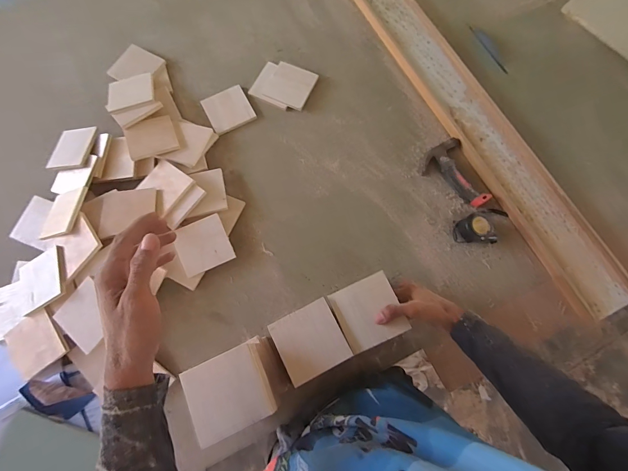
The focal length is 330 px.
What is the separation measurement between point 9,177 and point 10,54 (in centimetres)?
33.3

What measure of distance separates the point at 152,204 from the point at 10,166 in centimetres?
36.9

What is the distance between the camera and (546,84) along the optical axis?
773 mm

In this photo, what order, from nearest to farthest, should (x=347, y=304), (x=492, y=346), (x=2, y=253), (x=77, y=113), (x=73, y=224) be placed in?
(x=492, y=346)
(x=347, y=304)
(x=73, y=224)
(x=2, y=253)
(x=77, y=113)

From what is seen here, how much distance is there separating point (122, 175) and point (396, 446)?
0.698 m

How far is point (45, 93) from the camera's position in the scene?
0.793 m

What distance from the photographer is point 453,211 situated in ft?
2.274

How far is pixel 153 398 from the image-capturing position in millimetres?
331

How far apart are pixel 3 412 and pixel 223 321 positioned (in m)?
0.391

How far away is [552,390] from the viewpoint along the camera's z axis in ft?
1.332

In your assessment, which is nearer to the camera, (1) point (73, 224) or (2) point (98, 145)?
(1) point (73, 224)

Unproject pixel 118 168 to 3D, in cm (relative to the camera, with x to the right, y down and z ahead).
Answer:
(-41.3, -14.2, 69.6)

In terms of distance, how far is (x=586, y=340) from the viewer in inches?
51.02

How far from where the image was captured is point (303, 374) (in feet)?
1.616

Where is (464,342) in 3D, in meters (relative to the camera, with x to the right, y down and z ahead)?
(0.224, 0.160, 0.490)

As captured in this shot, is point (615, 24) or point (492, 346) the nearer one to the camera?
point (492, 346)

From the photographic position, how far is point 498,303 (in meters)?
0.640

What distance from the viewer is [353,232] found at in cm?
69.0

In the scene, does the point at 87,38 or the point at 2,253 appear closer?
the point at 2,253

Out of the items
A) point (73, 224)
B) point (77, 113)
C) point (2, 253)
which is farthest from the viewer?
point (77, 113)

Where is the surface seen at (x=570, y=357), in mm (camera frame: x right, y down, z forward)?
(1020, 486, 1307)

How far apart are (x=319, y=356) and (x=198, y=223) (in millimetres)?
351

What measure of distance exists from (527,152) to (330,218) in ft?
1.435
